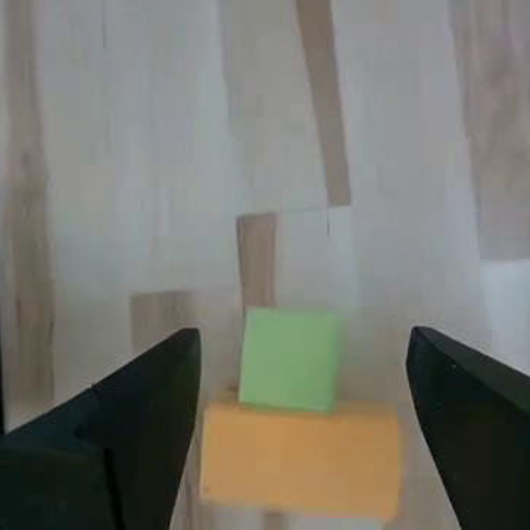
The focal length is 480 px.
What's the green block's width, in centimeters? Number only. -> 2.8
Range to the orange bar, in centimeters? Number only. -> 14.0
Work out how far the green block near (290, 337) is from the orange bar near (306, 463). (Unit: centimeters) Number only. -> 3.7
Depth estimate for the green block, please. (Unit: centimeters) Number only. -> 14.3
